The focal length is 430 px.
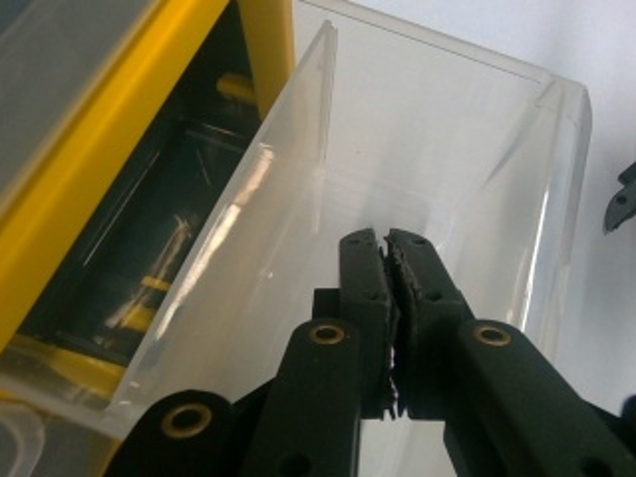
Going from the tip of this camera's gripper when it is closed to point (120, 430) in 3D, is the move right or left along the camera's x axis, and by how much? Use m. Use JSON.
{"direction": "left", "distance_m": 0.052}

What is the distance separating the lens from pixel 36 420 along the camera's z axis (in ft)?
0.278

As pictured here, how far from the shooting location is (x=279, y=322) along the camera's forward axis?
19.4cm

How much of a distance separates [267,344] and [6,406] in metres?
0.116

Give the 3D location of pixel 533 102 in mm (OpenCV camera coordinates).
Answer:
(64, -40, 124)

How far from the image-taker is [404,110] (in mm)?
152

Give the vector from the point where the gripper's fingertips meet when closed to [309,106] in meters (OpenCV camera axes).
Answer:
(-0.019, -0.052, 0.032)

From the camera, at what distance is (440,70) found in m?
0.127

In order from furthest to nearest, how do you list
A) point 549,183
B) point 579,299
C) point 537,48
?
point 537,48 → point 579,299 → point 549,183

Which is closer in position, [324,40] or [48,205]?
[48,205]

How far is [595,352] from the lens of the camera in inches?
7.35

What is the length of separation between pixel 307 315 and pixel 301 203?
56 millimetres

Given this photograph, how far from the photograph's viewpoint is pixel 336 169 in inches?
8.81

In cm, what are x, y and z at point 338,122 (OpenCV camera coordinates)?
(0.9, -4.8, 17.8)

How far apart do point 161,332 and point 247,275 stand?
0.321ft

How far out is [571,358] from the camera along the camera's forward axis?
0.186 meters

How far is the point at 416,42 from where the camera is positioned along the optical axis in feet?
0.398

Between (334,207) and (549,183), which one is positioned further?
(334,207)

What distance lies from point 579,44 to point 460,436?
28.2cm

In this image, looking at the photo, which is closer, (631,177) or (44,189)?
(44,189)

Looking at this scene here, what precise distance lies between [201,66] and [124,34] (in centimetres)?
9.2

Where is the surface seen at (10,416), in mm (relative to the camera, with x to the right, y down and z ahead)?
(-55, 32, 81)

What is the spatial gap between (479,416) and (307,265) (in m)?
0.150

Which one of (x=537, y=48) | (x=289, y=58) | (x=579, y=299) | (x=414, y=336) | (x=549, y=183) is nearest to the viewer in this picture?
(x=414, y=336)

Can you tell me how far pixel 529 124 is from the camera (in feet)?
0.425

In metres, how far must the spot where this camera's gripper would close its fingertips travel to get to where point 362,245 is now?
0.015

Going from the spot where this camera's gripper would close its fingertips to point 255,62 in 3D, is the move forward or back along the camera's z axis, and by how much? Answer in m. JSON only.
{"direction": "forward", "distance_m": 0.047}
